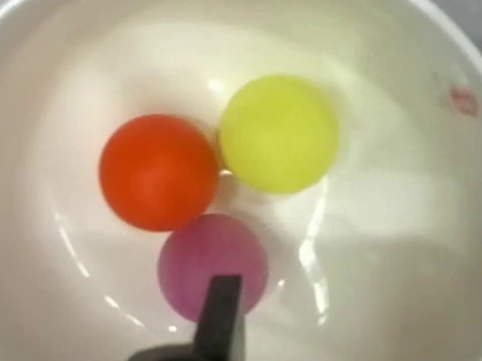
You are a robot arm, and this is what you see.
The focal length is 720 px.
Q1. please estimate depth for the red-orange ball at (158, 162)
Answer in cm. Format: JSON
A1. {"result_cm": 22.5}

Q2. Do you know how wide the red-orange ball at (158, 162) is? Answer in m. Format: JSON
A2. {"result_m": 0.037}

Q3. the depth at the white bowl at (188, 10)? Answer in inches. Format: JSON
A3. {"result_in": 9.1}

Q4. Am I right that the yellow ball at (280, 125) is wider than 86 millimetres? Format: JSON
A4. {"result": false}

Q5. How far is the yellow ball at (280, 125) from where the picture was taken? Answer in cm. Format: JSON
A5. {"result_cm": 22.4}

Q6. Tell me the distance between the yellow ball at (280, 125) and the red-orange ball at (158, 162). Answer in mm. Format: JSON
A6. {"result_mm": 40}

